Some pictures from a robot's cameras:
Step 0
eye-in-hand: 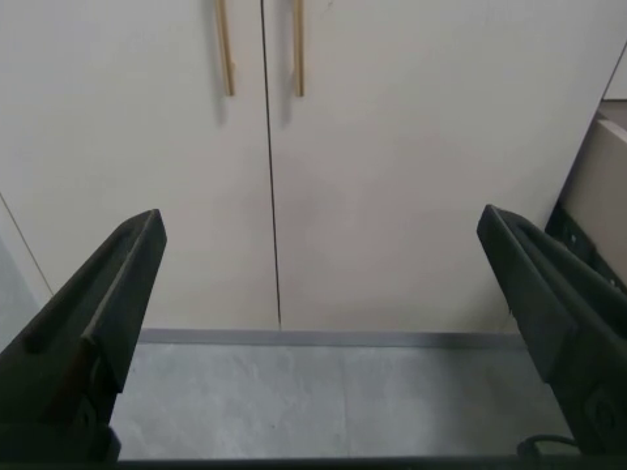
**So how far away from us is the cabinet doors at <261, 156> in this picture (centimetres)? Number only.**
51.5

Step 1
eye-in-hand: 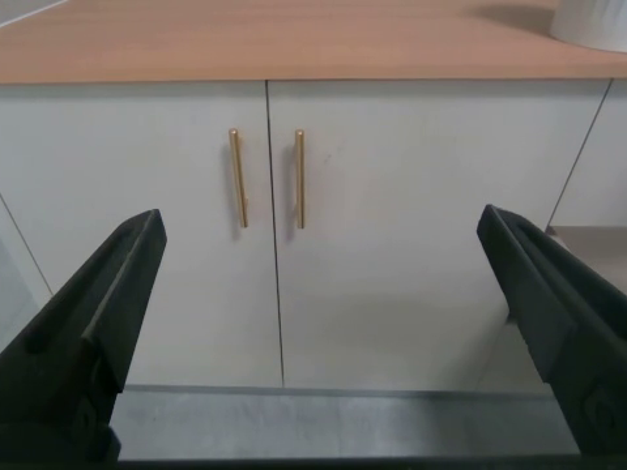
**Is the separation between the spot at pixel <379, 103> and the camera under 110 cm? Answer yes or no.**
yes

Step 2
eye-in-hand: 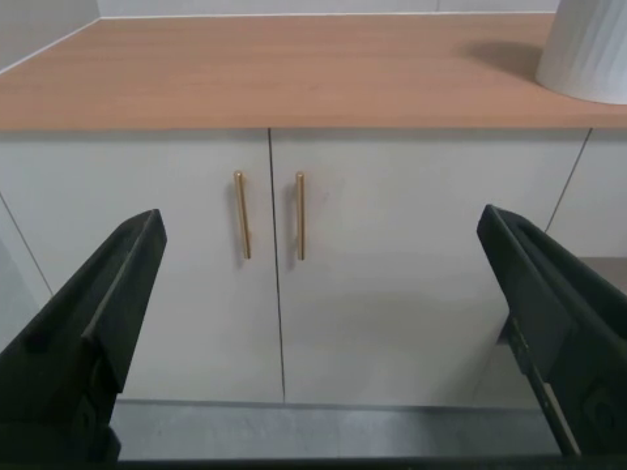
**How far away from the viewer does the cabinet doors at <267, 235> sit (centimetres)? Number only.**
57.9

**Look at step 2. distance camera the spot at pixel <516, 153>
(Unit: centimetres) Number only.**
50.5

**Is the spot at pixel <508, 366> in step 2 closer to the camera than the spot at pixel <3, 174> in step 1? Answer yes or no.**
no

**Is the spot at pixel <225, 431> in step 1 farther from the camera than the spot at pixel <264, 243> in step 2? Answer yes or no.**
yes

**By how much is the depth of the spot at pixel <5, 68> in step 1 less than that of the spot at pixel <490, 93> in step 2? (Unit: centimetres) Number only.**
8.8

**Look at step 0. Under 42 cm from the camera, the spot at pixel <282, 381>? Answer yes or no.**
no

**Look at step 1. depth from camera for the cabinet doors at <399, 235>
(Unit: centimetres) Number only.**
58.7

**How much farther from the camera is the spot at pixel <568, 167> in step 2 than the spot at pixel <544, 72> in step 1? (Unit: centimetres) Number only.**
7.9

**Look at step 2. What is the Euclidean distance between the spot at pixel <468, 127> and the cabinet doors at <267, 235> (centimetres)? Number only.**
28.0

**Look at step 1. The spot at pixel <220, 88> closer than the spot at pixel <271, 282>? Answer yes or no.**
yes

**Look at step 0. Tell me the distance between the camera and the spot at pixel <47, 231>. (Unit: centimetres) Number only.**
57.9

